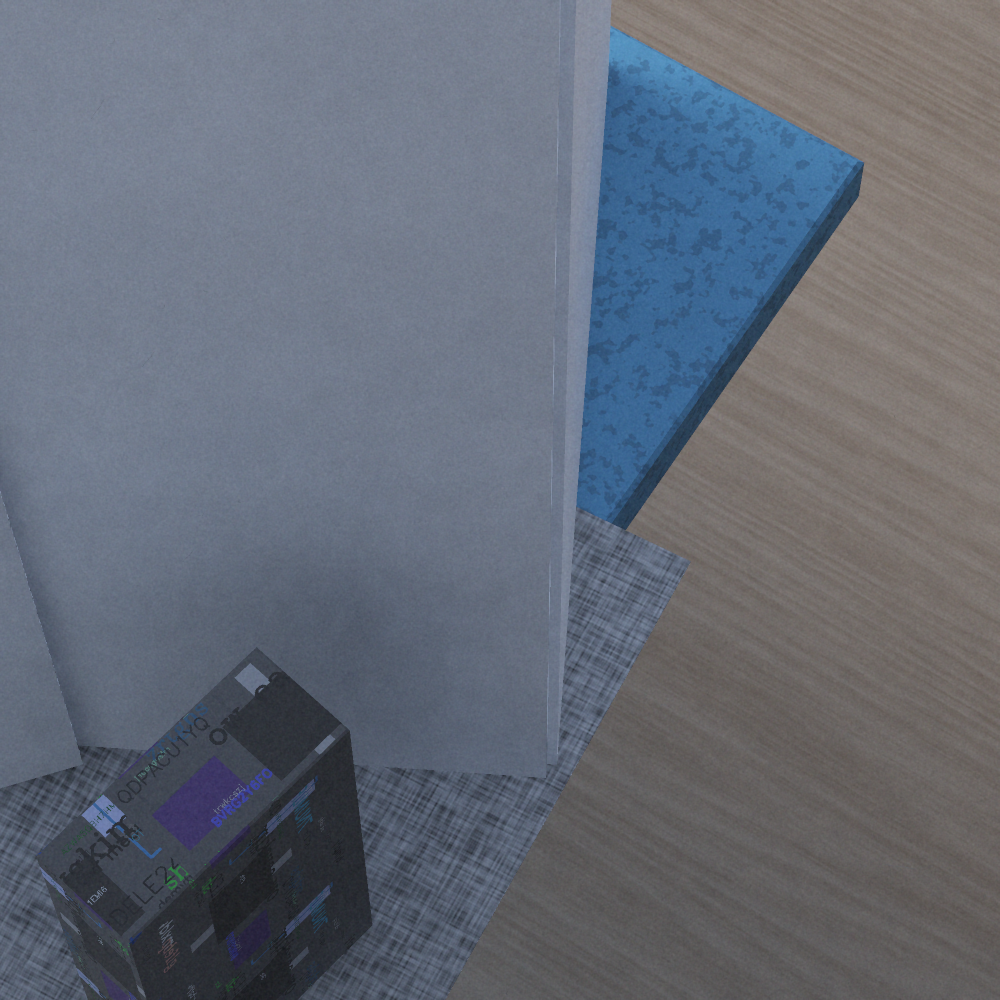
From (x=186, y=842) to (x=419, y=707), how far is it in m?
0.168

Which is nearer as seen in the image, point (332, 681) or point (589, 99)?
point (589, 99)

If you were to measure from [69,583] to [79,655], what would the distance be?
0.059m

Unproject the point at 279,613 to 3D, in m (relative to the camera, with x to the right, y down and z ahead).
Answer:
(-0.070, 0.036, 1.135)

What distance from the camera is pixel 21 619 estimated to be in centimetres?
113.0

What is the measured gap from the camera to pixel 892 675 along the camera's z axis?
1.933 meters

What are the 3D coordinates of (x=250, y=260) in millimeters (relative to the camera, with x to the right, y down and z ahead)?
(-65, -63, 928)

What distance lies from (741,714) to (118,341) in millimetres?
991

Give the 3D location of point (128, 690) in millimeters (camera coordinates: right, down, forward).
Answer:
(-126, 65, 1204)

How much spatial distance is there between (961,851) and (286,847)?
86.1 cm

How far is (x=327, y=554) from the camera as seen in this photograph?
1.091m

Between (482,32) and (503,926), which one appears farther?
(503,926)

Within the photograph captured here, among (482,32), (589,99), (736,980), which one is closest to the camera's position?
(482,32)

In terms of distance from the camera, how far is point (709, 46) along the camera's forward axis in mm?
2108

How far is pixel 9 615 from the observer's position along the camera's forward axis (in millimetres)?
1125

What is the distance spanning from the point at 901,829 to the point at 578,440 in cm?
70.0

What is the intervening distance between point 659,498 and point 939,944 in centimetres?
29.6

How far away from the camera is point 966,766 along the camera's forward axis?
191.0cm

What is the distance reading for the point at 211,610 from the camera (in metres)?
1.137

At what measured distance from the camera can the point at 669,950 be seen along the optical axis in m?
1.867

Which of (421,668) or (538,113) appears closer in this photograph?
(538,113)

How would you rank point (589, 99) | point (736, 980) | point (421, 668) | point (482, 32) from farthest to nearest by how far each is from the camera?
point (736, 980)
point (421, 668)
point (589, 99)
point (482, 32)

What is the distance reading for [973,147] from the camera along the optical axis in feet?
6.815
